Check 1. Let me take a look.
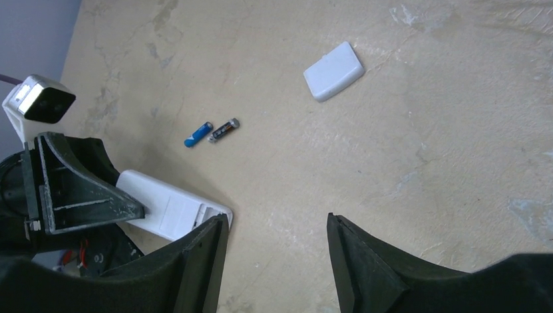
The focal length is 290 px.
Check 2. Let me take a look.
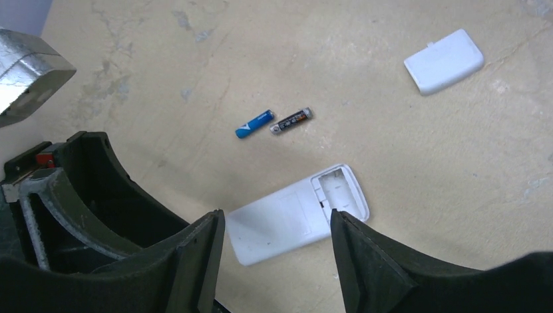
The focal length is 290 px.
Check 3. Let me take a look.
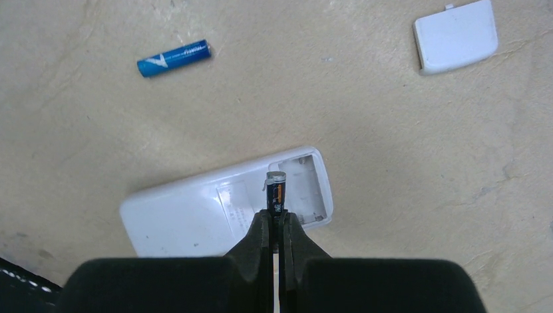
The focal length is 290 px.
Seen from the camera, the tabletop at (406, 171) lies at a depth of 7.9 in.
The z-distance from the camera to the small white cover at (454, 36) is 6.9 in.
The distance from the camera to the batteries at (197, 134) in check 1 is 13.3 in.
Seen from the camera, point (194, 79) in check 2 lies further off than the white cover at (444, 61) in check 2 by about 4.4 in.
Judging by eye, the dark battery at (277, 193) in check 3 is 5.6 in from the camera.
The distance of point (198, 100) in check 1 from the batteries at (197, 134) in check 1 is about 1.9 in.
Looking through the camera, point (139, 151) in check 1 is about 16.3 in away.
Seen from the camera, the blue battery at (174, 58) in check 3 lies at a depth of 6.6 in.
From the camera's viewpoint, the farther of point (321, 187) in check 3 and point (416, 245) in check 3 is point (416, 245) in check 3.
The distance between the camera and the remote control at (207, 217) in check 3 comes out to 7.2 in.
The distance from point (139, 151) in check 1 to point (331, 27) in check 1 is 12.2 in.
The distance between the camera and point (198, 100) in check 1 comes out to 14.0 in.
